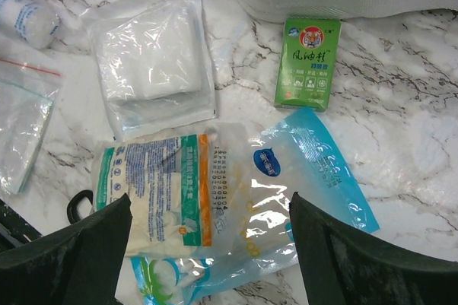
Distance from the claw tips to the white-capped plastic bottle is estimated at 22.4 cm.
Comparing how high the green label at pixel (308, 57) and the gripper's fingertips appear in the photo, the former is higher.
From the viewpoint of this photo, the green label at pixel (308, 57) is 19.4 cm away.
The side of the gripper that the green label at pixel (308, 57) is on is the right.
